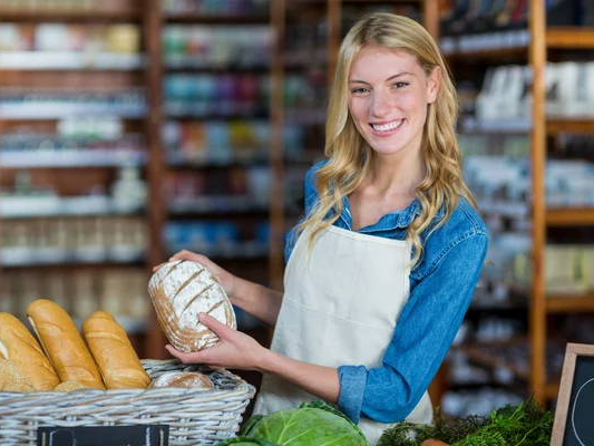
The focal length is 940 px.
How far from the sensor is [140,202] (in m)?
6.70

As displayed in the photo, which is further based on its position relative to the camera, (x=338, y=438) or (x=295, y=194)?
(x=295, y=194)

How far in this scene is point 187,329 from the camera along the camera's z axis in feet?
5.81

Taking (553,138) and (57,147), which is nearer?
(553,138)

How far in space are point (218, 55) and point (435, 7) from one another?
7.85 feet

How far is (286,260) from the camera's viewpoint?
2.30 m

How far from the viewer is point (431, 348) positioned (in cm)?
185

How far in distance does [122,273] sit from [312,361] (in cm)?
487

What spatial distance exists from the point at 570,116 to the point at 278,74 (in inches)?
118

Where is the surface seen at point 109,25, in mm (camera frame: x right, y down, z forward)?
(-1336, -1412, 6747)

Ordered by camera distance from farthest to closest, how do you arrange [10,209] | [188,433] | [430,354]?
[10,209], [430,354], [188,433]

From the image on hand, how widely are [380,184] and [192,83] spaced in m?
4.74

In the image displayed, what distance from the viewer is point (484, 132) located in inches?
180

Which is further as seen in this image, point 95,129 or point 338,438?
point 95,129

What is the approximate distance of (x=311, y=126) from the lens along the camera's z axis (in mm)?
6328

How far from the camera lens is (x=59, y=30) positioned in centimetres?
658

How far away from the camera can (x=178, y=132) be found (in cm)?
681

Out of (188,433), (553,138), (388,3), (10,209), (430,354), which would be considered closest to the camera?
(188,433)

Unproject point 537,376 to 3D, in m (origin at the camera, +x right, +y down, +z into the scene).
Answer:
(1.00, 0.64, 3.91)

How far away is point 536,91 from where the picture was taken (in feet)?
12.4

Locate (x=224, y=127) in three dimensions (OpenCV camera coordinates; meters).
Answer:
(-0.53, -0.69, 6.86)

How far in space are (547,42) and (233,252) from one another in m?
3.49

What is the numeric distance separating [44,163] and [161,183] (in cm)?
80
